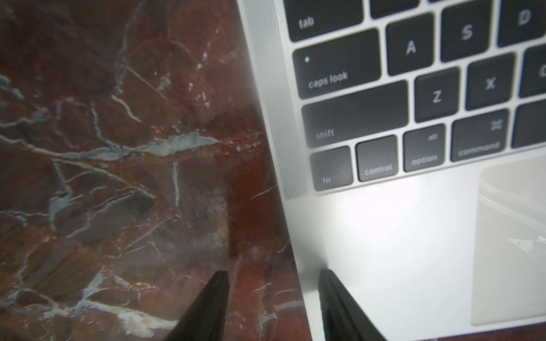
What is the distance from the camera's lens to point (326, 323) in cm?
8.6

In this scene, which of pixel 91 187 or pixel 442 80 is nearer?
pixel 442 80

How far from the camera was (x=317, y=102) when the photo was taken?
74 millimetres

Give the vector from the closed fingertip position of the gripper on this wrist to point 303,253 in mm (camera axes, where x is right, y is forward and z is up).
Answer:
(17, 6, 9)

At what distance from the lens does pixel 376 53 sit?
0.223ft

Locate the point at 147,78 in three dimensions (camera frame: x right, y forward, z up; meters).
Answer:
(-0.053, 0.081, 0.036)

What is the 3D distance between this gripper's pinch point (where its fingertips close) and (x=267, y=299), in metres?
0.027

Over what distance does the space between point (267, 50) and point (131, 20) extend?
0.055 meters

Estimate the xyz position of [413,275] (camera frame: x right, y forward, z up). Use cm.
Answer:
(7.4, 10.0, -5.2)

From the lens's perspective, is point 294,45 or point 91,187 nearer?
point 294,45

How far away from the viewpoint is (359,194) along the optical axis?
87 mm

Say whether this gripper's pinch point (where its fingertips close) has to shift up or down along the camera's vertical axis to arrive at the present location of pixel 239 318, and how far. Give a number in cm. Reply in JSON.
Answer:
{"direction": "down", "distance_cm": 3.5}

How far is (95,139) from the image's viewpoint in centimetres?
8.8

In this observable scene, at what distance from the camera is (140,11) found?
0.243 feet

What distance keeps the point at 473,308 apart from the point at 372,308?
5.5cm

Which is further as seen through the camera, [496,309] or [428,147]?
[496,309]

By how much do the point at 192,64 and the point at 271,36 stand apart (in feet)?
0.113

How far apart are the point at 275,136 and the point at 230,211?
0.043 m

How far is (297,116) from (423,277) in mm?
104

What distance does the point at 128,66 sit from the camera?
0.261 feet

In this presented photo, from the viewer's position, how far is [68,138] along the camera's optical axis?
0.088 metres

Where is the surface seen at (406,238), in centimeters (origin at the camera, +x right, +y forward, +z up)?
(6.6, 9.4, -3.2)

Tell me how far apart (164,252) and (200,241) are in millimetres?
22

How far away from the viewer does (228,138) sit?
0.284 ft

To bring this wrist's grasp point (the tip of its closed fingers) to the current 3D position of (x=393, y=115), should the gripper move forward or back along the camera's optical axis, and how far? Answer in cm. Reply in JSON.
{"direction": "back", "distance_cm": 2.1}
